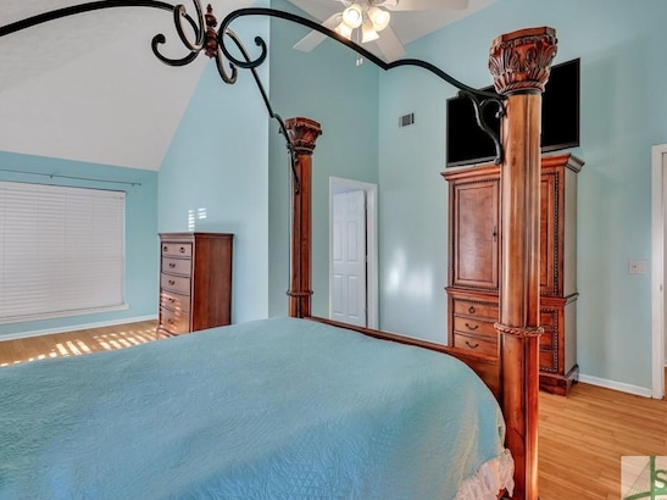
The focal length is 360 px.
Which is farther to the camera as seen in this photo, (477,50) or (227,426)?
(477,50)

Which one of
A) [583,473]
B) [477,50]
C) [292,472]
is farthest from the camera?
[477,50]

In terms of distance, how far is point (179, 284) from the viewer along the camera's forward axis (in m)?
3.92

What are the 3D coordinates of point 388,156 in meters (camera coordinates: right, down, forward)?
(0.72, -1.20, 4.55)

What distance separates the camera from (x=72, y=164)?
17.0 ft

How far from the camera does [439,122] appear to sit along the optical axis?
4.03 meters

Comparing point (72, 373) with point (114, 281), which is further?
point (114, 281)

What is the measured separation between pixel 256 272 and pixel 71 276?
10.6 ft

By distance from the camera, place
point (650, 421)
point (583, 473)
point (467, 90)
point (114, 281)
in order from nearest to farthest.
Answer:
point (467, 90) < point (583, 473) < point (650, 421) < point (114, 281)

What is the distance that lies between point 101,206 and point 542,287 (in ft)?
19.0

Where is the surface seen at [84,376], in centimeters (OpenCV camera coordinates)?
(-80, 41, 122)

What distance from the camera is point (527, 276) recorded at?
123cm

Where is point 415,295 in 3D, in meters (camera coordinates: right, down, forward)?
(1.00, 0.55, 4.29)

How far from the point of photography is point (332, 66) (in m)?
4.12

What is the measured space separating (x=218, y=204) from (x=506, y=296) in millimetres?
3714

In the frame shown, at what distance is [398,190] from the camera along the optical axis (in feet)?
14.6

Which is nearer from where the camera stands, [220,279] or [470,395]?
[470,395]

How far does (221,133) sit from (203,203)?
91 centimetres

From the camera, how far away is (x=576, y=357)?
10.2 feet

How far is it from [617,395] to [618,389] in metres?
0.14

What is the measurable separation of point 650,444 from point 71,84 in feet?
21.0

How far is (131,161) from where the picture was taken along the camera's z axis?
18.3 ft

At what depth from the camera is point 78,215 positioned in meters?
5.25
